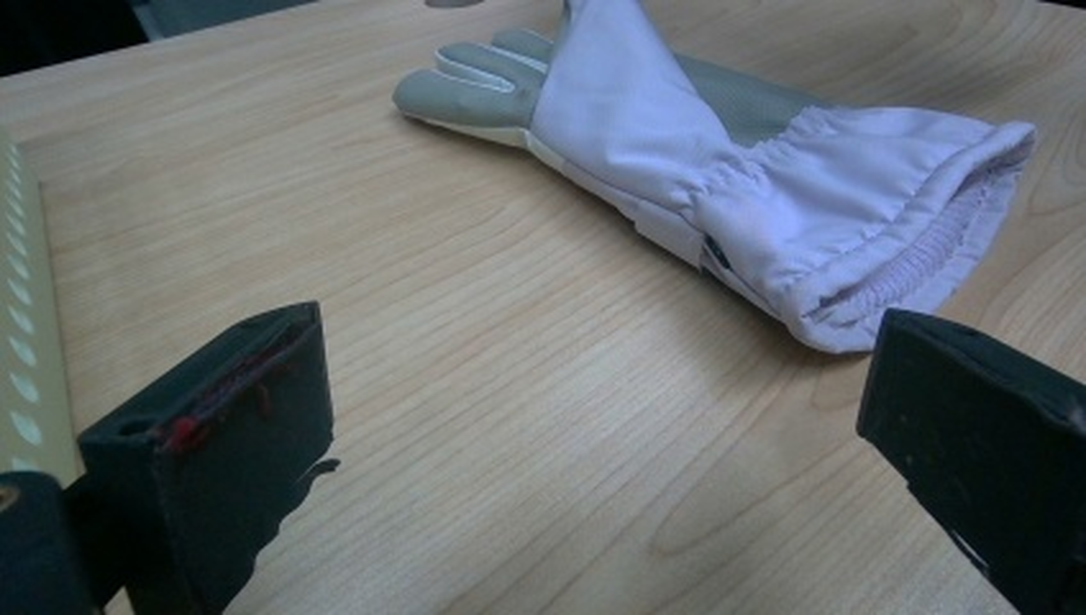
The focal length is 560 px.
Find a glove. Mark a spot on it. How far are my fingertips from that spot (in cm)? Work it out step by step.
Where the fingertips would meet: pixel (590, 344), depth ≈ 11.4 cm
Glove: pixel (836, 206), depth ≈ 16.0 cm
Ahead = object depth - fingertip depth = 16.0 - 11.4 = 4.6 cm
Right of the fingertips ≈ 7.5 cm
Down from the fingertips ≈ -3.7 cm
Total distance = √(ahead² + right² + down²) = √(4.6² + 7.5² + (-3.7)²) = 9.5 cm
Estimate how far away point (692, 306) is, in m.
0.17
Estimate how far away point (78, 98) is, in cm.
32.4
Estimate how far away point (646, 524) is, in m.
0.12
